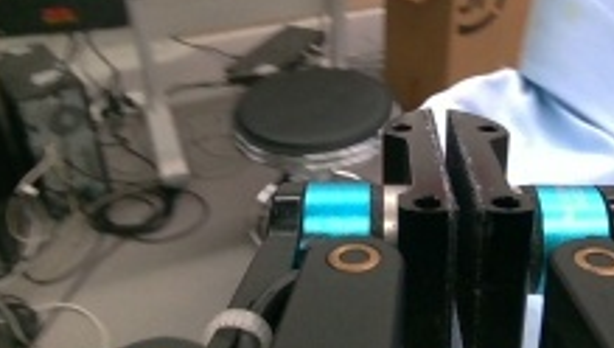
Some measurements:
more distant: point column 410, row 276 or point column 166, row 82: Point column 166, row 82
more distant: point column 449, row 256 or point column 475, row 4: Point column 475, row 4
more distant: point column 102, row 312 or point column 144, row 26: Point column 144, row 26
point column 110, row 234 camera depth: 1.57 metres
line length point column 410, row 276 to point column 144, row 26: 1.76 metres
point-to-point distance point column 449, row 256–point column 475, row 4: 1.69 metres
